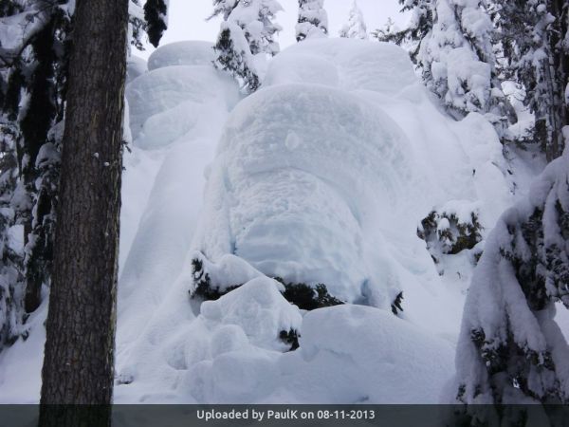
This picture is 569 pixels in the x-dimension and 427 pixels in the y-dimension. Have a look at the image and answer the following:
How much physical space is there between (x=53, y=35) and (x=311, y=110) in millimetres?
4824

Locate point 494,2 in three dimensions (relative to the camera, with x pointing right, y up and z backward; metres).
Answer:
(7.78, 7.82, -18.59)

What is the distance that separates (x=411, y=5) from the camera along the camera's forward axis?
21406mm

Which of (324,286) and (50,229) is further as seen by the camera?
(324,286)

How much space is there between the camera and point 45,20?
504 cm

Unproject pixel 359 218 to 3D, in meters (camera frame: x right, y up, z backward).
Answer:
(1.44, -0.10, -9.56)

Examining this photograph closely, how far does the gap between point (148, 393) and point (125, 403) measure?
0.38 m

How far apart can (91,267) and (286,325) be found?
375 cm

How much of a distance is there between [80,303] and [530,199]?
3121 millimetres

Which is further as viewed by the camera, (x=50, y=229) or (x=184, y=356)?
(x=184, y=356)

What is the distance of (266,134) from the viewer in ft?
29.4

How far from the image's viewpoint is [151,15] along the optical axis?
5387 millimetres

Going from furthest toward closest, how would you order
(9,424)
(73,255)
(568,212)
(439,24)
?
(439,24), (9,424), (73,255), (568,212)

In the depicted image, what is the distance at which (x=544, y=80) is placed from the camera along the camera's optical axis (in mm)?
13141

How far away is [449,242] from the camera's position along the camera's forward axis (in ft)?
43.9

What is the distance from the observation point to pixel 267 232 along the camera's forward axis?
863cm

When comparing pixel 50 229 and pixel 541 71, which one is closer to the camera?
pixel 50 229

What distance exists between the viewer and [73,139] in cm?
396

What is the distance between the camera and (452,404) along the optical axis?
3.14 m

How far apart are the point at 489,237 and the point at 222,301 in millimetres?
4617

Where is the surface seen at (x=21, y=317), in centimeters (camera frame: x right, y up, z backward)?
(-511, -202, -975)

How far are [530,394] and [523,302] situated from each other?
0.54 meters

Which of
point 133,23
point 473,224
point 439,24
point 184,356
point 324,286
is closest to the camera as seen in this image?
point 184,356
